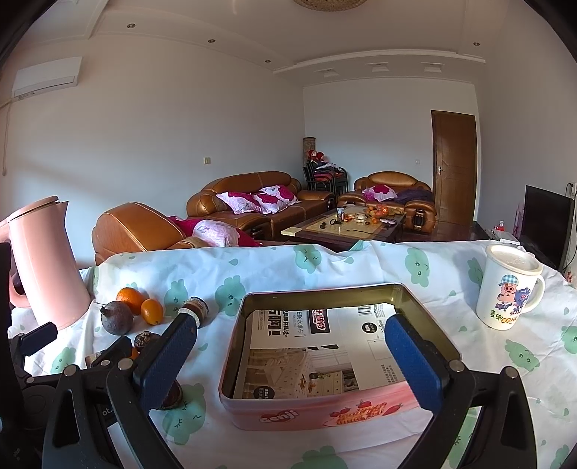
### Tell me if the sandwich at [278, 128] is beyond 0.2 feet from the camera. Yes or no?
can't see any sandwich

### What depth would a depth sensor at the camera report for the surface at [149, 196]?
7.1 feet

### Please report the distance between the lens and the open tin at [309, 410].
0.4 feet

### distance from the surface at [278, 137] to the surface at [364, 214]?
8.3 feet

